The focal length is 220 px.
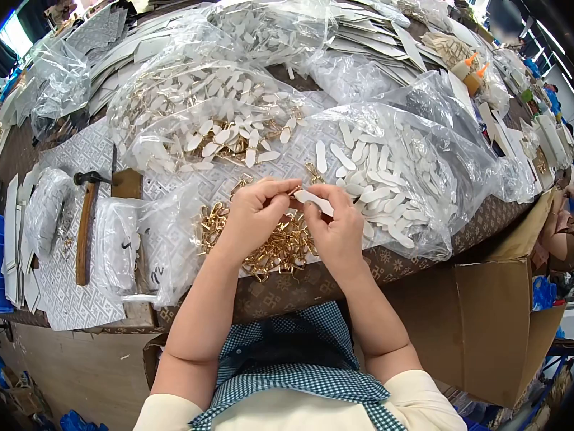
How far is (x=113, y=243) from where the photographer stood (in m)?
0.28

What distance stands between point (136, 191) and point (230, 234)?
0.24 meters

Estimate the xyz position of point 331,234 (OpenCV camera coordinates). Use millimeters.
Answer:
(58, 24, 278)

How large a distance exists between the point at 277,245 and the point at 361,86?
378mm

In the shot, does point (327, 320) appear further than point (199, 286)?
Yes

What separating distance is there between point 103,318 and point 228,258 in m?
0.31

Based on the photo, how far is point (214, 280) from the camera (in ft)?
0.84

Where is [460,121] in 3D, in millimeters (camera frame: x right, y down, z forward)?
(472, -252, 413)

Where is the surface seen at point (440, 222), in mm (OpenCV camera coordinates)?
(254, 11, 299)

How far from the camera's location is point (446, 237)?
0.942 ft

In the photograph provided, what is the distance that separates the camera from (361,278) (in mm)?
278

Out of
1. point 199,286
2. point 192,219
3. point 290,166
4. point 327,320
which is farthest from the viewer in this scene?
point 327,320

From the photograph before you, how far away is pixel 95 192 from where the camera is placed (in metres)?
0.33

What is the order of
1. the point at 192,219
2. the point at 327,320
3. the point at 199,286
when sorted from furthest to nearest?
the point at 327,320, the point at 192,219, the point at 199,286

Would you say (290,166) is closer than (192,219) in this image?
No

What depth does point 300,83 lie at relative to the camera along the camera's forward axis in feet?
1.47

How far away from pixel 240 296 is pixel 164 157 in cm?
28.0

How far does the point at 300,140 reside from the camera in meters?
0.40

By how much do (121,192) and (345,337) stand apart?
0.58 m

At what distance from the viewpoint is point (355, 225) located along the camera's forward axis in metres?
0.27

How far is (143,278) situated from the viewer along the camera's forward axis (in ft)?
1.00

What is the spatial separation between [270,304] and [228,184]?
21.3 cm
